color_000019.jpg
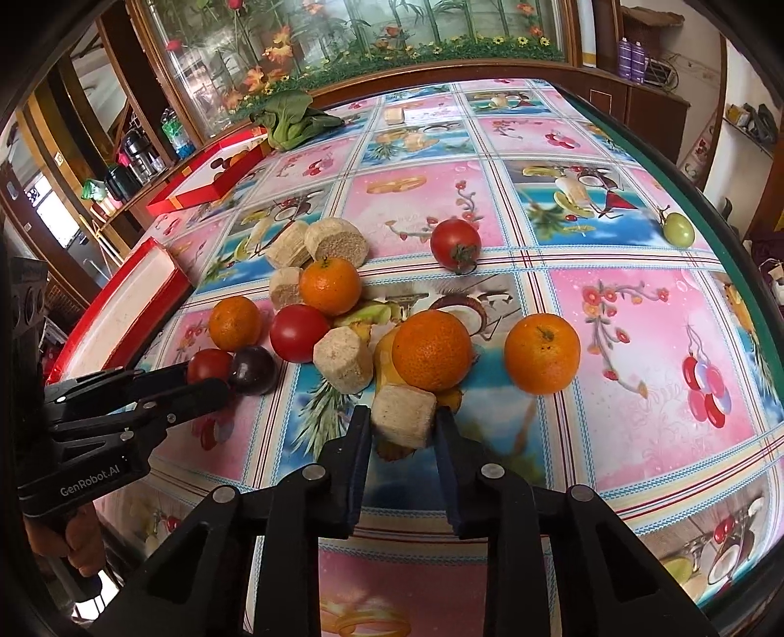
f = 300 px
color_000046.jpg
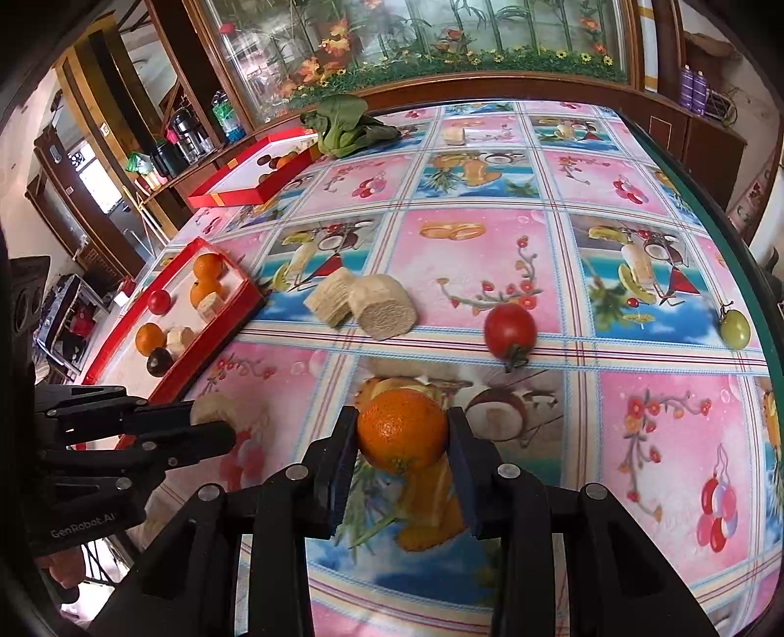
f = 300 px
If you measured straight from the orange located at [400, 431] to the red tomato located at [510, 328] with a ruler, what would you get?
approximately 79 mm
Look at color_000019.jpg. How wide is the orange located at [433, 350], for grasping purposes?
approximately 34 mm
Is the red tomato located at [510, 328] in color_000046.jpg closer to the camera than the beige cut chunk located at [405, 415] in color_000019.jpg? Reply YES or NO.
NO
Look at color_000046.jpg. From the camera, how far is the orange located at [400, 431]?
approximately 99 mm
